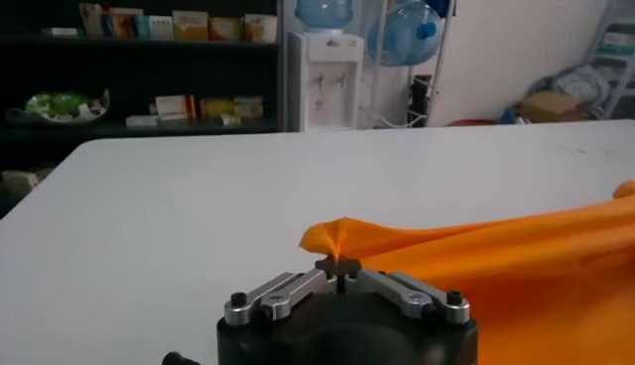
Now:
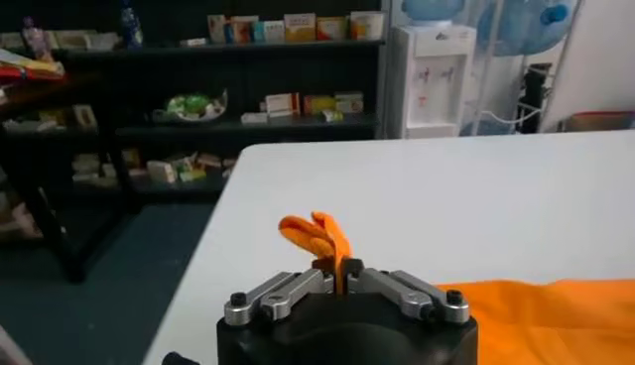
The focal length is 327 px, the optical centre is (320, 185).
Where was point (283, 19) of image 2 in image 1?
[171, 15]
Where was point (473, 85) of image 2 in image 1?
[367, 93]
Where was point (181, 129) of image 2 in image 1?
[47, 132]
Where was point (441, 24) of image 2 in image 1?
[333, 32]
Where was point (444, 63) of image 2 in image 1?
[337, 70]
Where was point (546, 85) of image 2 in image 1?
[428, 95]
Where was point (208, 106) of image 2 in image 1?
[82, 106]
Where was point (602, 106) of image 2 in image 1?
[474, 115]
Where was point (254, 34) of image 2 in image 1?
[138, 28]
